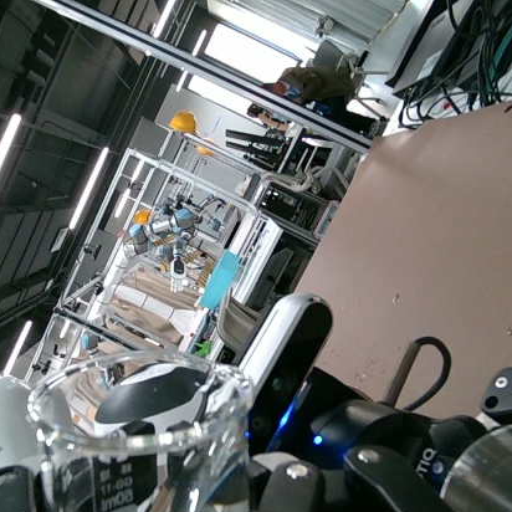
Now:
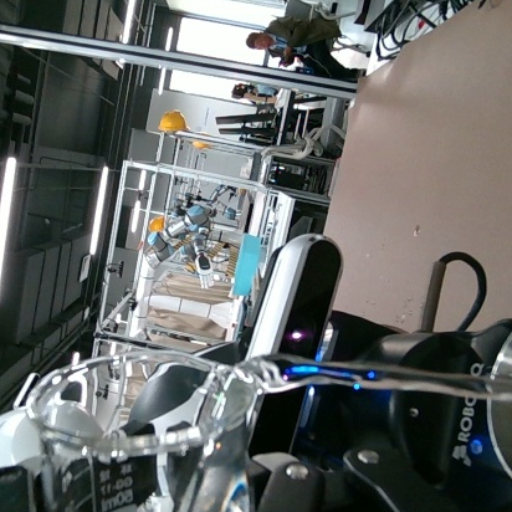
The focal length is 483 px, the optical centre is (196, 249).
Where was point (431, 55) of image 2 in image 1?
[450, 138]
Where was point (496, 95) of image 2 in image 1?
[501, 197]
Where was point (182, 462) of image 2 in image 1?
moved
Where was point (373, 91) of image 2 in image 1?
[386, 153]
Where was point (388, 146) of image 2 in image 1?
[388, 209]
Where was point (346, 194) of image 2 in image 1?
[335, 243]
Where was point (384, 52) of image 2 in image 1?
[406, 121]
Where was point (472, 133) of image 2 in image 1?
[471, 225]
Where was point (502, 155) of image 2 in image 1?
[493, 255]
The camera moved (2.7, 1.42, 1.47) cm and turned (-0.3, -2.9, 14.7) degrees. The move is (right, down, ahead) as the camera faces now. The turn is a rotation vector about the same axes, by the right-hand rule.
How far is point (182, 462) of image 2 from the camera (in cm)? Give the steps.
Match in image 1: it moved, so can't triangulate
Depth ≈ 9.9 cm
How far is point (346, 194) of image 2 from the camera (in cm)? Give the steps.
Match in image 1: (335, 243)
Lens distortion: small
With the camera's turn undone = (335, 243) rotated by (0.3, 2.9, -14.7) degrees = (355, 202)
Shift in x = 355 − 346 = 9 px, too small to triangulate
Depth ≈ 114.9 cm
